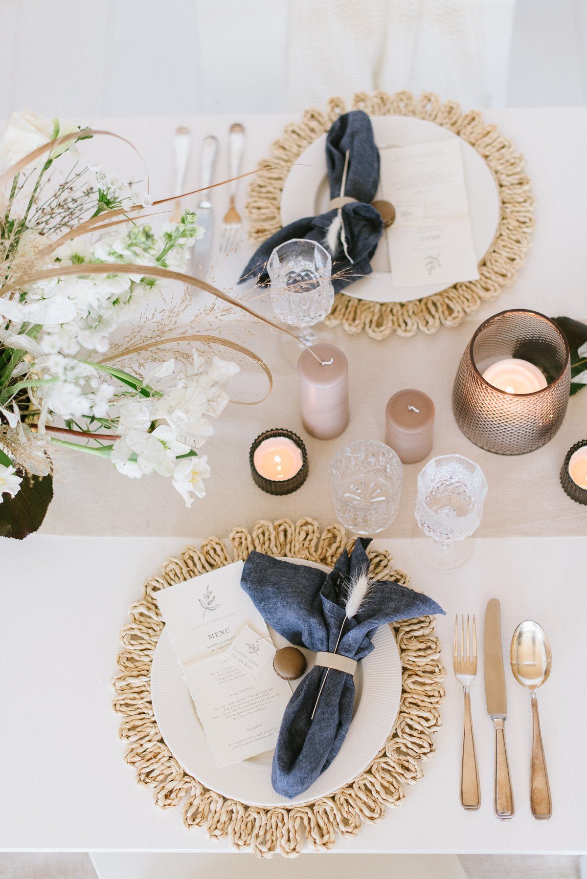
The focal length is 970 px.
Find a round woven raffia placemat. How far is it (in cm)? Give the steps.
Location: (324, 809)
Endpoints: (131, 605), (403, 796)
Apparent span = √((403 − 131)² + (796 − 605)²) = 332 px
Real span ≈ 35.0 cm
Depth = focal length × real span ÷ apparent span = 970 × 35.0 ÷ 332 = 102.3 cm
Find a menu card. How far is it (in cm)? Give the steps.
Location: (213, 669)
Endpoints: (199, 578), (254, 755)
Apparent span = √((254 − 199)² + (755 − 578)²) = 185 px
Real span ≈ 20.2 cm
Depth = focal length × real span ÷ apparent span = 970 × 20.2 ÷ 185 = 105.9 cm
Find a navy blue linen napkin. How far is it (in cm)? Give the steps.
Location: (318, 631)
Endpoints: (300, 793), (358, 538)
Apparent span = √((358 − 300)² + (793 − 538)²) = 262 px
Real span ≈ 27.5 cm
Depth = focal length × real span ÷ apparent span = 970 × 27.5 ÷ 262 = 101.8 cm
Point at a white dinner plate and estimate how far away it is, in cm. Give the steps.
Location: (258, 767)
Endpoints: (163, 736), (397, 711)
Apparent span = √((397 − 163)² + (736 − 711)²) = 235 px
Real span ≈ 24.7 cm
Depth = focal length × real span ÷ apparent span = 970 × 24.7 ÷ 235 = 102.0 cm
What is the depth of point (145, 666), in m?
1.066
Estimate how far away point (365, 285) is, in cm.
124.7
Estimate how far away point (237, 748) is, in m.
1.010
